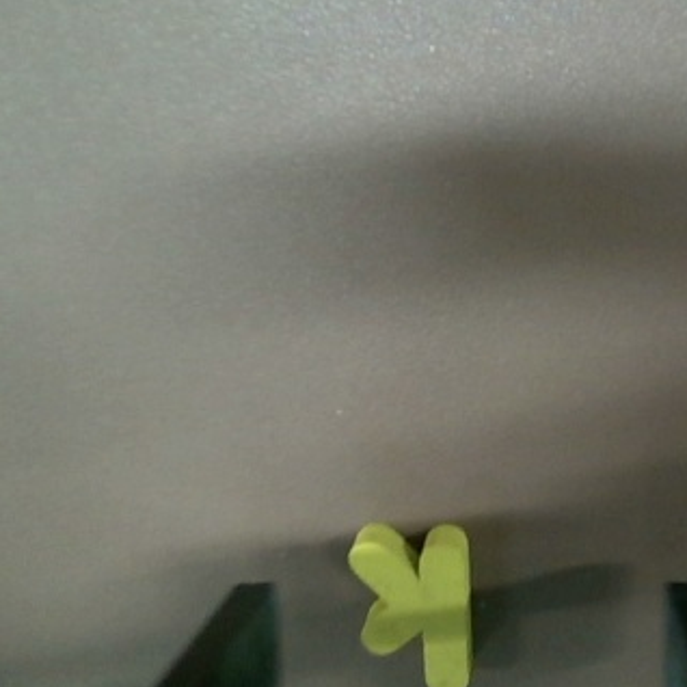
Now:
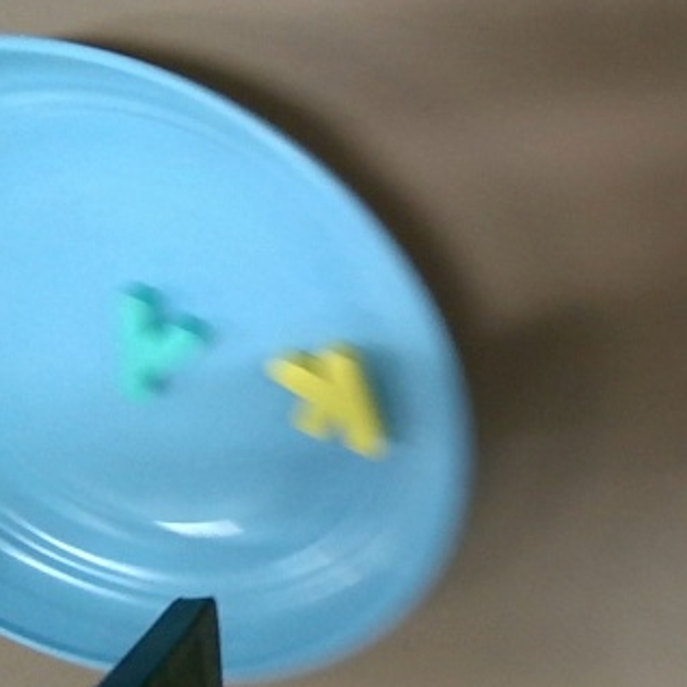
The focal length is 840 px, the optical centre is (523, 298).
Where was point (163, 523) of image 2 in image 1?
out of view
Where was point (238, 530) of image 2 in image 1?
out of view
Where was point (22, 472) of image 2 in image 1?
out of view
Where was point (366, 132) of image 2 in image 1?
out of view
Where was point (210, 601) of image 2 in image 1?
on the gripper
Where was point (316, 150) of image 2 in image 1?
out of view
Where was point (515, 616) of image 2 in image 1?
out of view
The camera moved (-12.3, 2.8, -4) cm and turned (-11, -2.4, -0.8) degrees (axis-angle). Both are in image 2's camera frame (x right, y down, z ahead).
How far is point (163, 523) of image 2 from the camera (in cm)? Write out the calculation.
Same point in image 1: out of view, so can't triangulate
Depth ≈ 25.8 cm
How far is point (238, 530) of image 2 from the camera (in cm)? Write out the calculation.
Same point in image 1: out of view, so can't triangulate
Depth ≈ 25.5 cm
